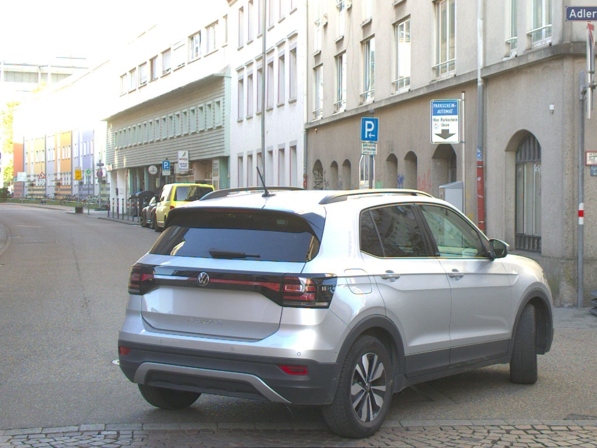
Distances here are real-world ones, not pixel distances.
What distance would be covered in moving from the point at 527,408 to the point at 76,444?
3.30m

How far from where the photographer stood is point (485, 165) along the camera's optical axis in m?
22.0

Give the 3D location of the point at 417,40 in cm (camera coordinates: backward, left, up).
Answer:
(-2728, -254, 388)

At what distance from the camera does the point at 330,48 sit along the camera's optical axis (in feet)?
124

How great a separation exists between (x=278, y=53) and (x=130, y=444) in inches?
1533

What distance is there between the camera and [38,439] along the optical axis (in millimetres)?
8275

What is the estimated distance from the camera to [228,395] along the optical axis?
791 centimetres

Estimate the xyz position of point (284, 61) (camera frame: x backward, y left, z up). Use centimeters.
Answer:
(-4484, 49, 566)

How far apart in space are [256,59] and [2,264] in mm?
24405

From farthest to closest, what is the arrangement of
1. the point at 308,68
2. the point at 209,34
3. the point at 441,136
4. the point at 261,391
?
the point at 209,34
the point at 308,68
the point at 441,136
the point at 261,391

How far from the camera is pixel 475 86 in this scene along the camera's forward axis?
22.4 metres

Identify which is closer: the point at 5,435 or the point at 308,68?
the point at 5,435

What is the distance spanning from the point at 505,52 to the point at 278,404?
46.7ft

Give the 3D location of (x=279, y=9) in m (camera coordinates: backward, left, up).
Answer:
(-46.48, 0.70, 7.73)

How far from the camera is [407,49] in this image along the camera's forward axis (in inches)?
1109

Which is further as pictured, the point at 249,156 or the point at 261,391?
the point at 249,156

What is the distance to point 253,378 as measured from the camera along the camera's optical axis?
779 centimetres

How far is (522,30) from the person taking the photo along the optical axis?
2040cm

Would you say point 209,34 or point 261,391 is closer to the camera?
point 261,391

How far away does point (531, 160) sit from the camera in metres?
20.3

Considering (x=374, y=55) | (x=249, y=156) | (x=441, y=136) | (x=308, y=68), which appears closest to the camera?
(x=441, y=136)

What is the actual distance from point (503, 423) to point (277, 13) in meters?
38.8

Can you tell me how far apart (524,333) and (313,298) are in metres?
3.00
